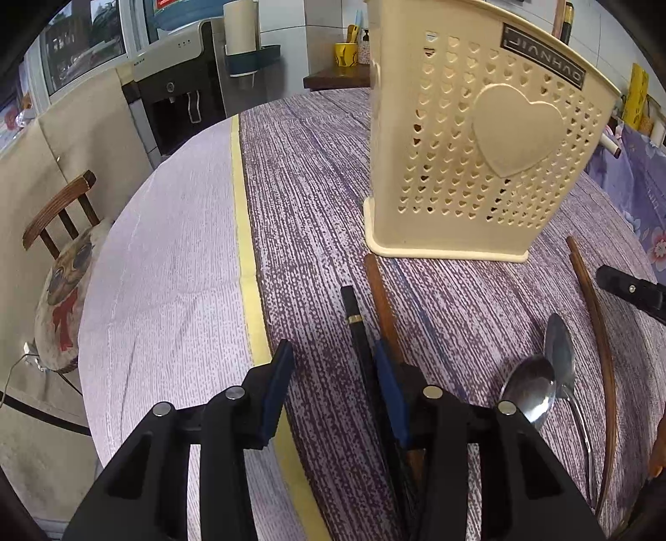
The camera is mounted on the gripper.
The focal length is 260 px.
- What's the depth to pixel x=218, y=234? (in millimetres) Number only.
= 179
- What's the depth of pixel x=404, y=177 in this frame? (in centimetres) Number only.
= 11.5
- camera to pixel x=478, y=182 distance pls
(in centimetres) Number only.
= 11.1
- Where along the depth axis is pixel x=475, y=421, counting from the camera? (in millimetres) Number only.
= 61
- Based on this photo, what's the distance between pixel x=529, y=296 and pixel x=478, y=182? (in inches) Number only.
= 3.7
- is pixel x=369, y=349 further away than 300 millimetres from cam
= No
